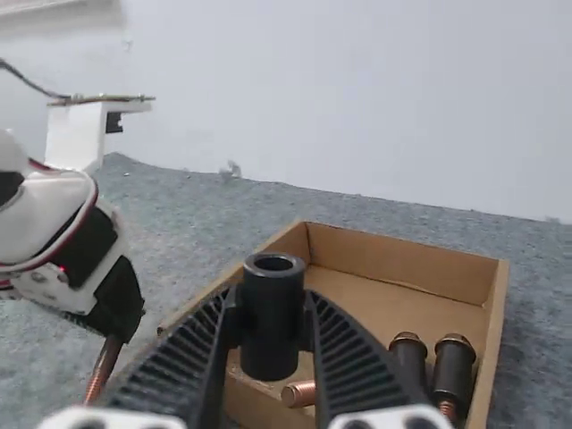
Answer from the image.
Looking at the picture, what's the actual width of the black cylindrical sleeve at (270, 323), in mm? Something like 16 mm.
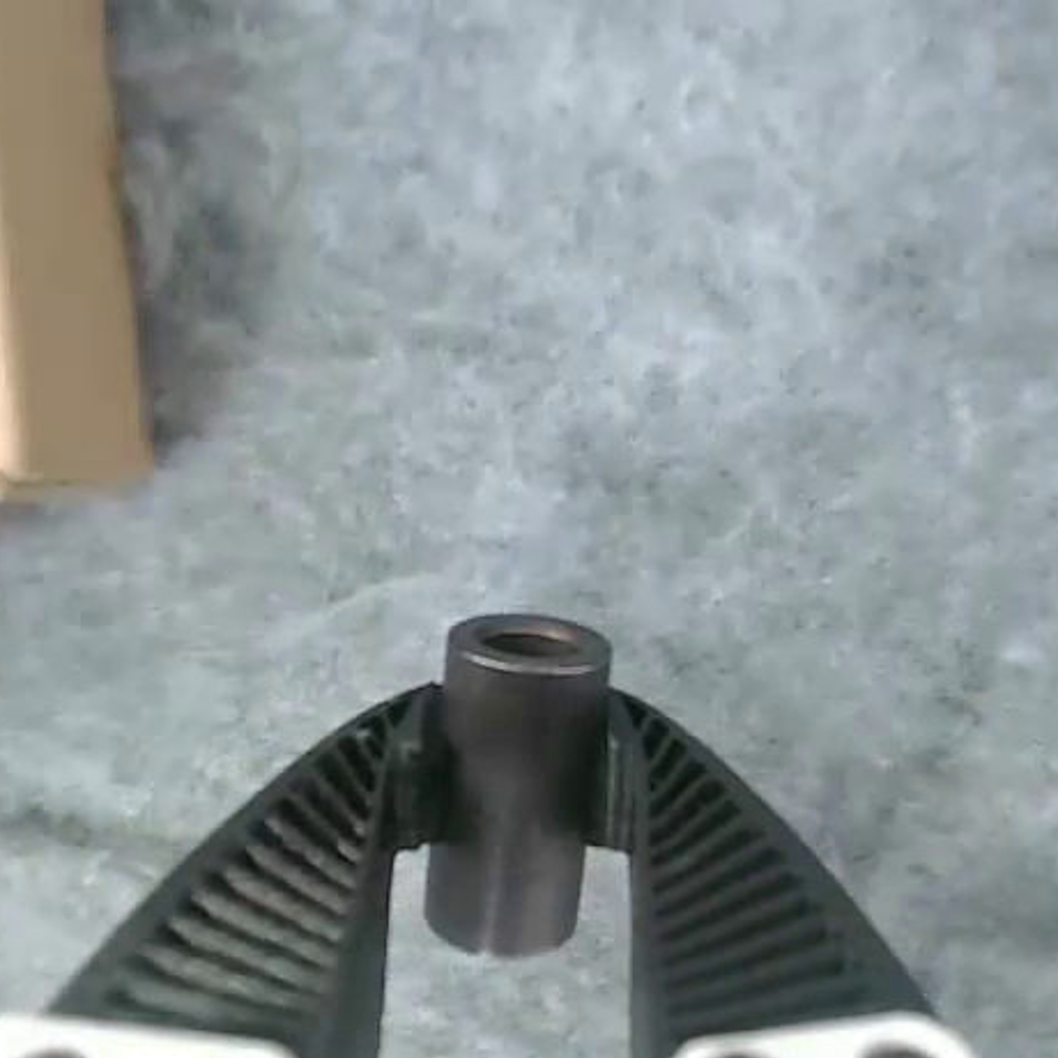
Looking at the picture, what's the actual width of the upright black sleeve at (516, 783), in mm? Something like 17 mm.
